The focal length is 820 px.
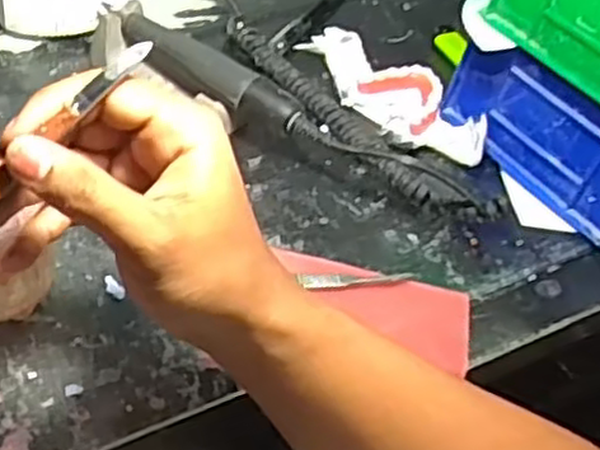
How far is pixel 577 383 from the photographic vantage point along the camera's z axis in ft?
2.046

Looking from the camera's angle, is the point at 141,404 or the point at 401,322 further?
the point at 401,322

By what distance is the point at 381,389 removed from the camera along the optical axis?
14.52 inches

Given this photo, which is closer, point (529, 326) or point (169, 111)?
point (169, 111)

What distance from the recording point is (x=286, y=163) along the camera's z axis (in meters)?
0.551

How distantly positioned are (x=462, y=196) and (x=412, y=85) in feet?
0.337

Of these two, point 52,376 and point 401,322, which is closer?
point 52,376

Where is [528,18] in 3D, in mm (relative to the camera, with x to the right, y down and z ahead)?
(132, -124, 513)

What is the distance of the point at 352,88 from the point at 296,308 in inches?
10.38

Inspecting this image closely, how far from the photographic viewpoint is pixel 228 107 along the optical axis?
0.538m

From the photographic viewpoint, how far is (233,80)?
21.02 inches

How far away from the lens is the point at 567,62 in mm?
507

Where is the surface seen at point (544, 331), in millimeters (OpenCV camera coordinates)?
(134, 58, 502)

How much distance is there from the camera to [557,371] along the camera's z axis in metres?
0.632

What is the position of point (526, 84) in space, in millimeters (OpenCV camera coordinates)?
(138, -89, 543)

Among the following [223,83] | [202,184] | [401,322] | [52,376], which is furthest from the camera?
[223,83]

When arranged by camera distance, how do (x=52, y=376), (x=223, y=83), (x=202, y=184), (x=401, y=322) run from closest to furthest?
(x=202, y=184) < (x=52, y=376) < (x=401, y=322) < (x=223, y=83)

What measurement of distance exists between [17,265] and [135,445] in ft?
0.390

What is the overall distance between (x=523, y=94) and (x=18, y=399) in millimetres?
364

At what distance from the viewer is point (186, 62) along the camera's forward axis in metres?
0.548

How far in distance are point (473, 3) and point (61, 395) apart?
1.105ft

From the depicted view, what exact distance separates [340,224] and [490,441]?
179 mm

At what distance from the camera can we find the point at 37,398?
0.399 m
